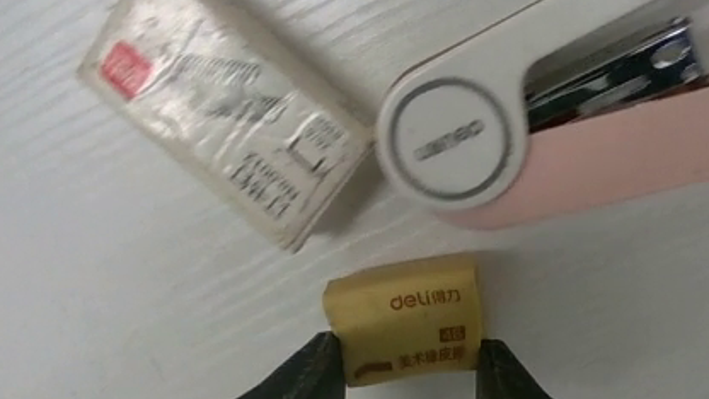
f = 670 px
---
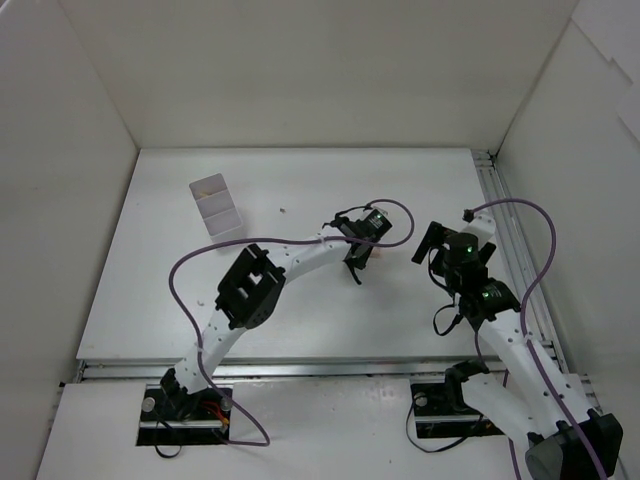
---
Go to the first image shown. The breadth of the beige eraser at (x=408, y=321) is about 32 millimeters.
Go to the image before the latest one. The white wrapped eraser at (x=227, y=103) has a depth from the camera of 127 millimeters.
